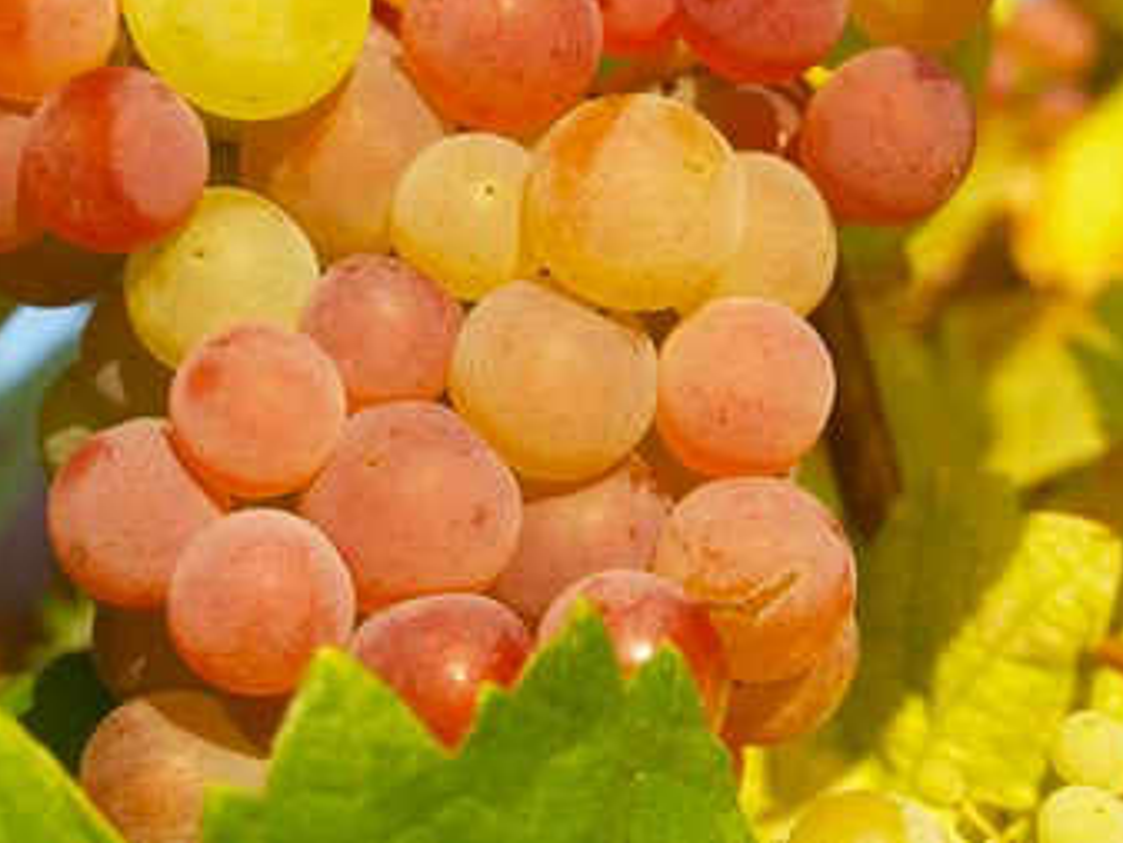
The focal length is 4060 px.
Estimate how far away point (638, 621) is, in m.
0.280
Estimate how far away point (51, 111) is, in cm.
29.6
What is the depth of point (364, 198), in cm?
30.4
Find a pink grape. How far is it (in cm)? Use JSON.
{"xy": [258, 601], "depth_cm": 28.1}
